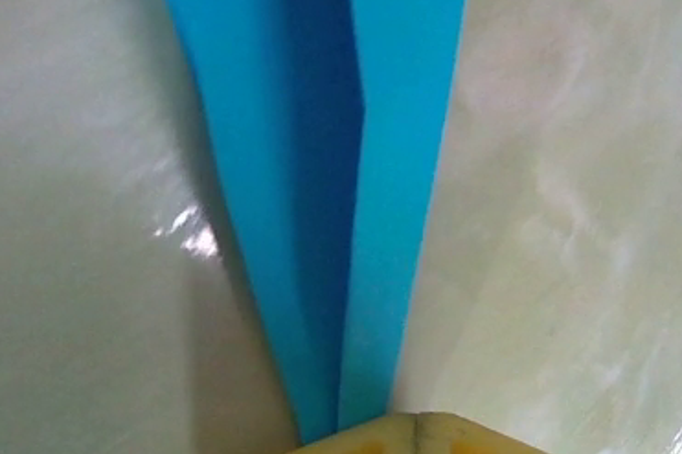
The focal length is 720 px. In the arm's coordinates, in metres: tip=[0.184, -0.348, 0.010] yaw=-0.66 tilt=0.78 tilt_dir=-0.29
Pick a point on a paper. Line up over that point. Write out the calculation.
Paper: at (392, 17)
Going straight down, the gripper lands at: (416, 407)
Gap right in the image ≈ -0.009 m
Gap up in the image ≈ 0.051 m
Image right, in the arm's axes = (cos(yaw), sin(yaw)) = (cos(-0.66), sin(-0.66)) = (0.790, -0.613)
Image up, in the arm's axes = (-sin(yaw), cos(yaw)) = (0.613, 0.790)
Move = gap right * image right + gap up * image up = -0.009 * (0.790, -0.613) + 0.051 * (0.613, 0.790) = (0.024, 0.046) m
New position = tip + move = (0.184, -0.348) + (0.024, 0.046) = (0.208, -0.302) m
Length of the move = sqrt(0.024^2 + 0.046^2) = 0.052 m
Already lined up (within 0.02 m)? 0.052 >= 0.02, so no
